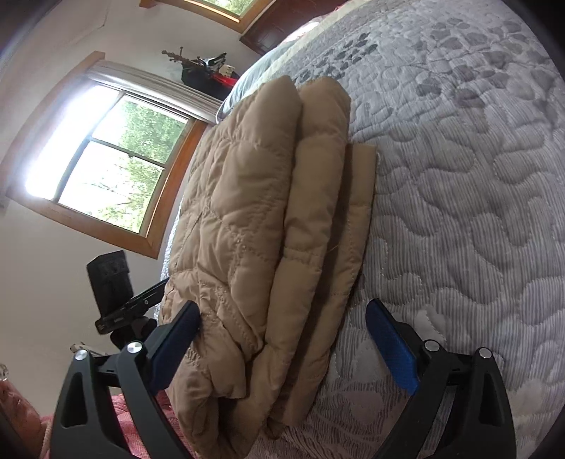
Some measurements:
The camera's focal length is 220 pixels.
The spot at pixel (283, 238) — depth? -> 4.2 inches
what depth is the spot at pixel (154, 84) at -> 56.5 inches
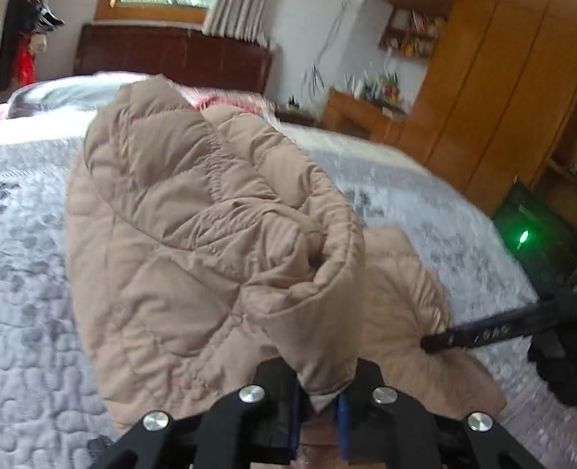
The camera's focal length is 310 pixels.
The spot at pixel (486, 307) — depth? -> 15.5 inches
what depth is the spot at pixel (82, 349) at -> 6.9 inches
